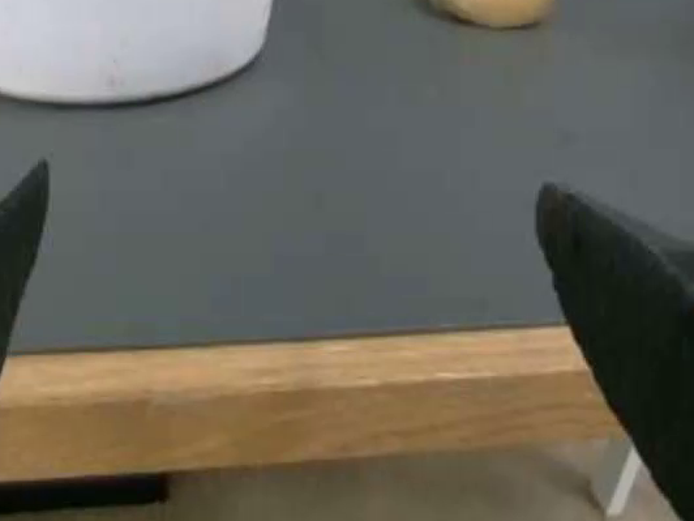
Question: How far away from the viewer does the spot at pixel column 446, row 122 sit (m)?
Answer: 0.31

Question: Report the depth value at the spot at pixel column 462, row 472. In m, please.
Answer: 1.30

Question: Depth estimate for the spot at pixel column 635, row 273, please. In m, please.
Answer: 0.11

